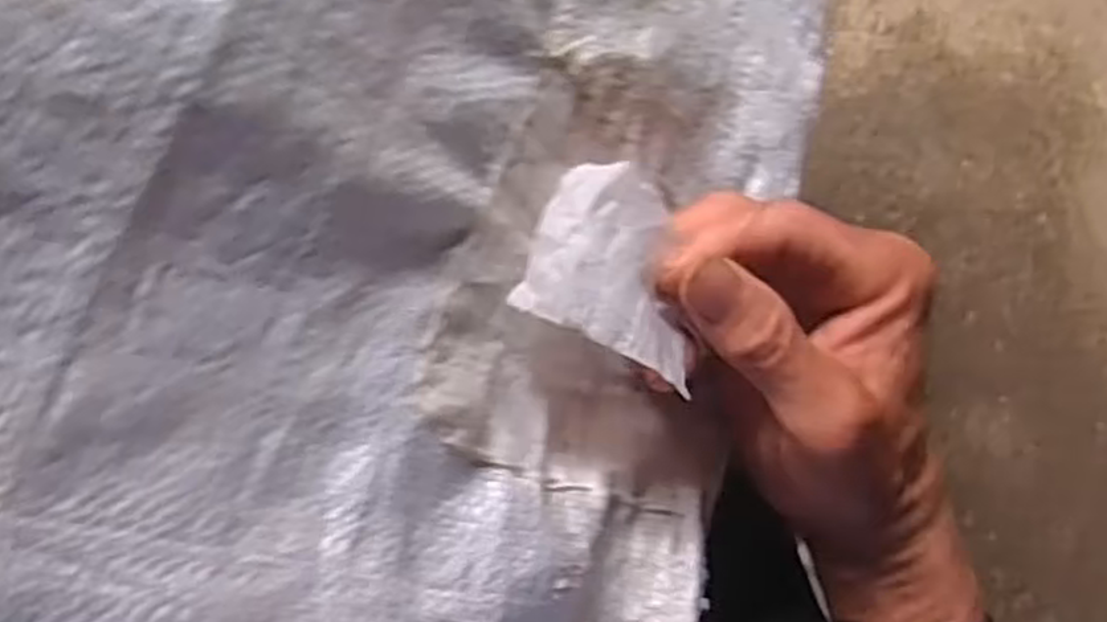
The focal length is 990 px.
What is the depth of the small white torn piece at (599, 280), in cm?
28.4
